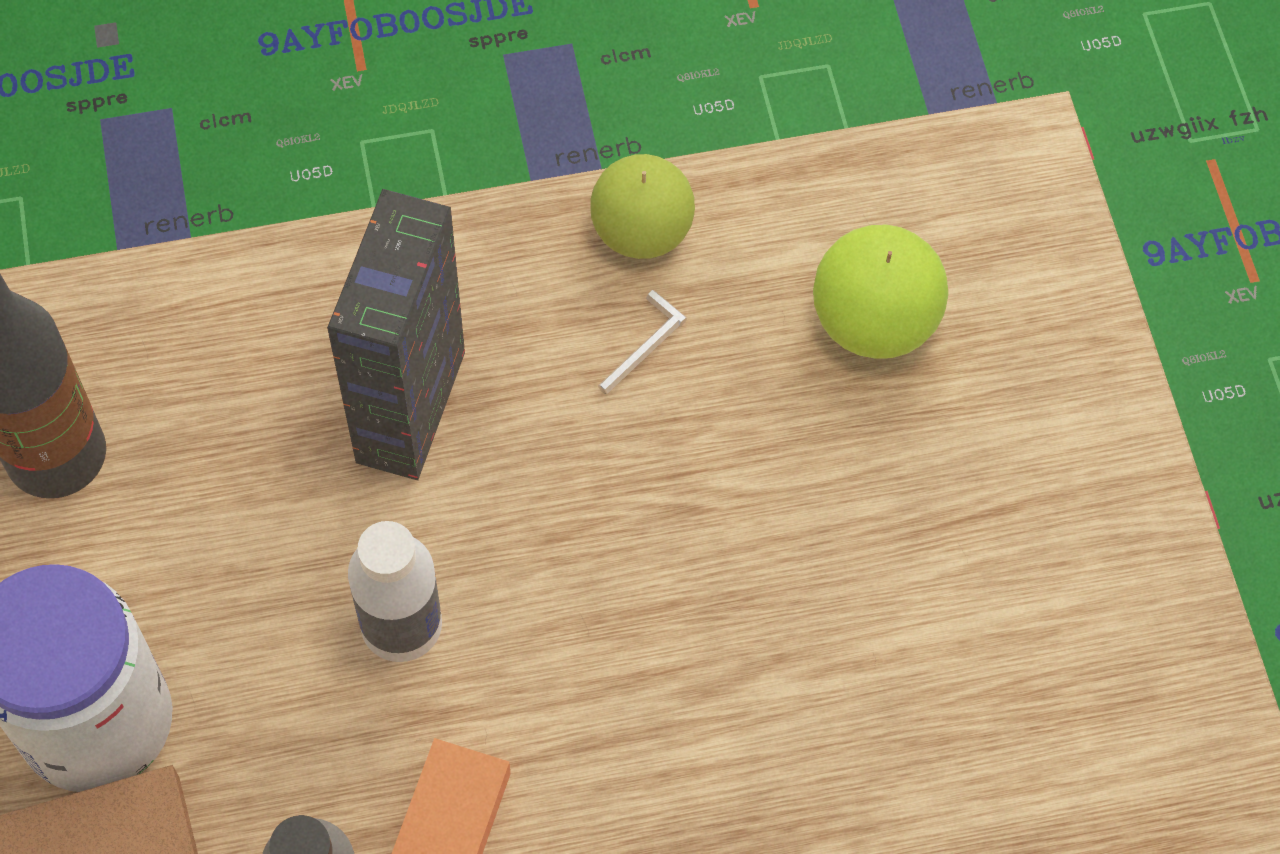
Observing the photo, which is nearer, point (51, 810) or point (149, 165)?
point (51, 810)

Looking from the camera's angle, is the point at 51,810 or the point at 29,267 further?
the point at 29,267

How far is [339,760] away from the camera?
1.292m

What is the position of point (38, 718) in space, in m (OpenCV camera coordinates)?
(-0.303, 0.147, 1.168)

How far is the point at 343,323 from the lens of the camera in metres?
1.213

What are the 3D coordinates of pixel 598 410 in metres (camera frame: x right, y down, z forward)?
(-0.025, -0.010, 1.388)

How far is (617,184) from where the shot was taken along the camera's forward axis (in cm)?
139.1

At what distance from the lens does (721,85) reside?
7.356 feet

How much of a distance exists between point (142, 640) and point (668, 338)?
14.89 inches

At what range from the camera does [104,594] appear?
1185 millimetres

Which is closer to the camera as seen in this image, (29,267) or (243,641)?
(243,641)

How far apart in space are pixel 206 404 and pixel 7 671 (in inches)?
10.37

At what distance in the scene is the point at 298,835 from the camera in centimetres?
115.0

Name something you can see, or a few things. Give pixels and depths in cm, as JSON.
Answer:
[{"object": "hex key", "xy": [648, 344], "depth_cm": 140.0}, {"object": "bottle", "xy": [395, 593], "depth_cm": 123.7}]

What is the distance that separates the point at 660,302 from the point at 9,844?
492 mm

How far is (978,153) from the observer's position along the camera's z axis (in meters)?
1.472

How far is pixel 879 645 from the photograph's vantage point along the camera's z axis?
1329mm

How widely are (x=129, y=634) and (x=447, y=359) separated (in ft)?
0.864
